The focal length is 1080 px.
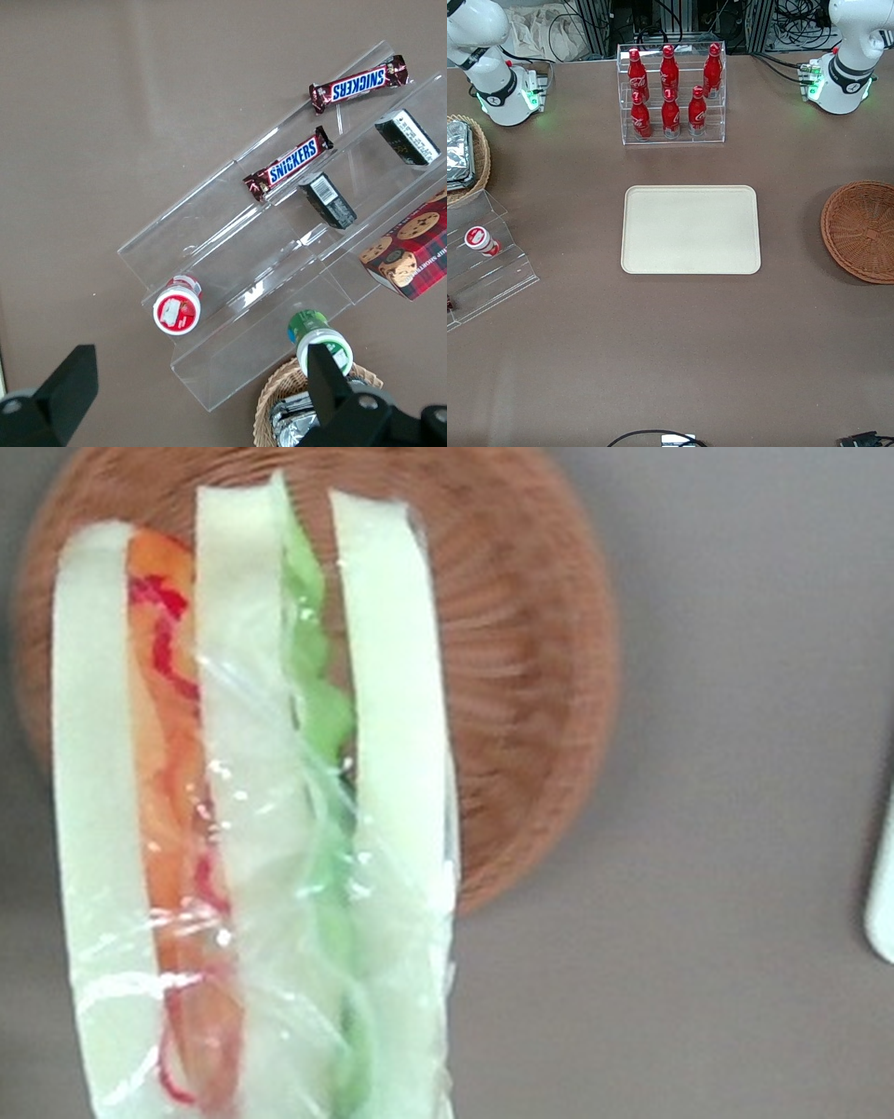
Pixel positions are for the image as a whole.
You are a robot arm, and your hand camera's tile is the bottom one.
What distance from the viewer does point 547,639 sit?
0.537m

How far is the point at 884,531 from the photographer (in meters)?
0.541

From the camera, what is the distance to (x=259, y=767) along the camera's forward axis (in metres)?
0.127

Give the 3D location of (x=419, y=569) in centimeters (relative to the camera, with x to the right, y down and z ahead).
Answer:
(-0.4, -2.8, 14.4)

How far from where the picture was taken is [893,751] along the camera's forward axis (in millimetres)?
575

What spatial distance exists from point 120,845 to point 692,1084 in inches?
22.81

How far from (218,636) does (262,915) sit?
0.116 feet

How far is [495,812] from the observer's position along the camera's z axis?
1.829 feet

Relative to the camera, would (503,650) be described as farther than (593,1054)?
No

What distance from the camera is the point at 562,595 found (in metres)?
0.515

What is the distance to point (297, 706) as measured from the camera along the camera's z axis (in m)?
0.130

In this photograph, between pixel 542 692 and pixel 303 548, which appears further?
pixel 542 692

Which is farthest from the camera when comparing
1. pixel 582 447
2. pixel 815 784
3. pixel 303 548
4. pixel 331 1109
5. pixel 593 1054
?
pixel 593 1054

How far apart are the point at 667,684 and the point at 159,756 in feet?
1.541

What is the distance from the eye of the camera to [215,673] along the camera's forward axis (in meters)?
0.130

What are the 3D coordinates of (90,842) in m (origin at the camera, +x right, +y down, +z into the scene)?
(-0.041, 0.007, 0.123)

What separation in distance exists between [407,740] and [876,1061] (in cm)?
58.6

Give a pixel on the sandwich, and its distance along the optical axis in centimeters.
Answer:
(259, 959), 12.0 centimeters
